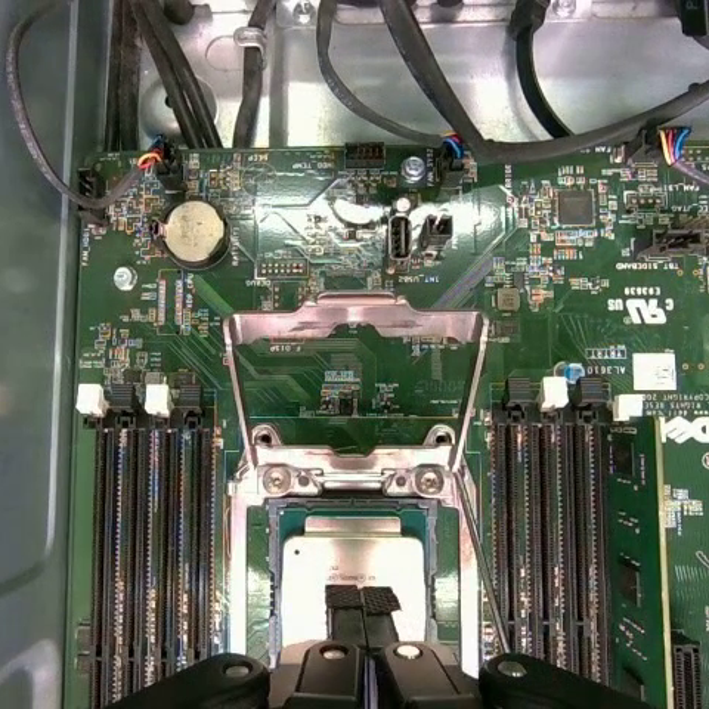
[request] Measure the width of the small white sticker from the image.
[reply] 1.3 cm
[request] What's the distance from my viewpoint to the cpu cover?
[reply] 17.8 cm
